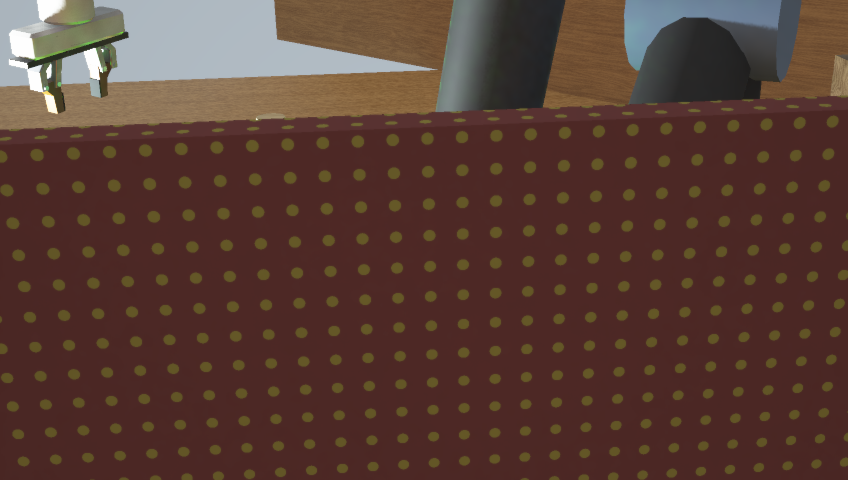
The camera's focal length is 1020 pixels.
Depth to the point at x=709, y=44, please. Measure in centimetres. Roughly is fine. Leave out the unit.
65

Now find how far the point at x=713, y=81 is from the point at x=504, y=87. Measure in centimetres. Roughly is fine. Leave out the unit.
16

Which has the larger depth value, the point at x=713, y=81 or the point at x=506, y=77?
point at x=506, y=77

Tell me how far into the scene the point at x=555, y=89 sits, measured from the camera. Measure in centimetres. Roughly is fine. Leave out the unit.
494

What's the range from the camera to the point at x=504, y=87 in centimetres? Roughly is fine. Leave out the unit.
75

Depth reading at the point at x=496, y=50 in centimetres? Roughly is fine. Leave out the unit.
74

